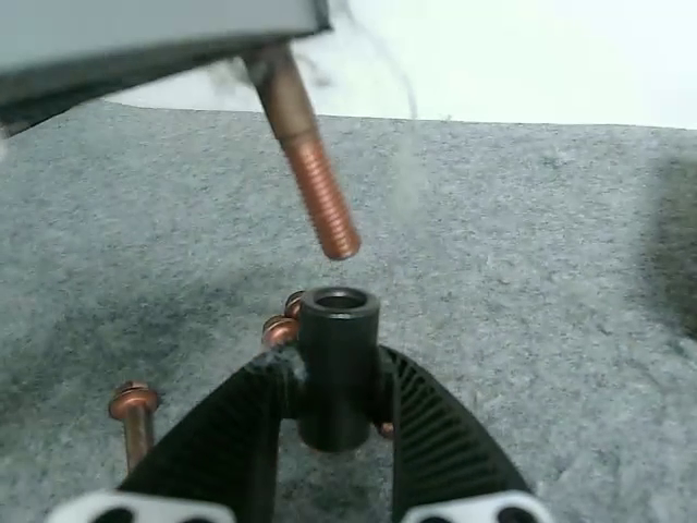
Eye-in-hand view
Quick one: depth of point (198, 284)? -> I'd say 29.1 centimetres.
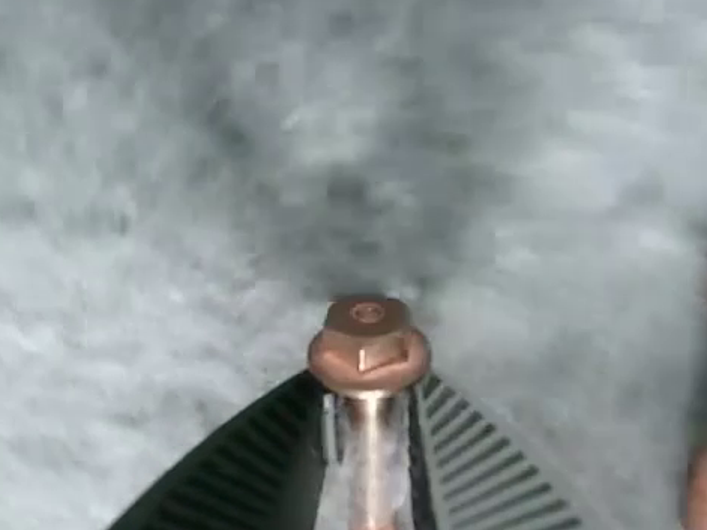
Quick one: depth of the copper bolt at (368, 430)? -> I'd say 11.7 centimetres.
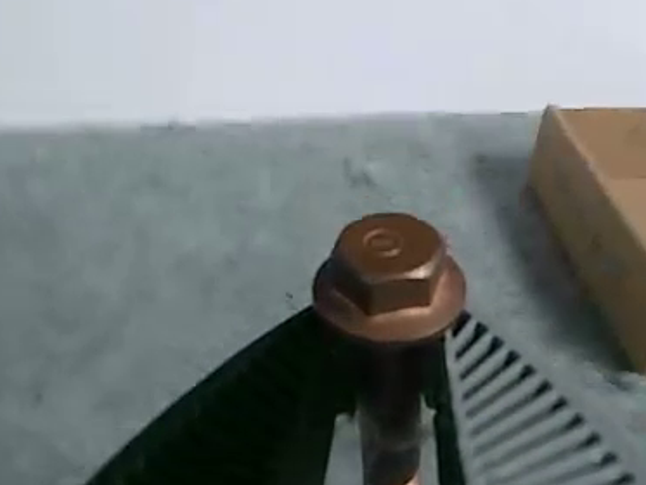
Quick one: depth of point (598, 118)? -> I'd say 46.0 centimetres.
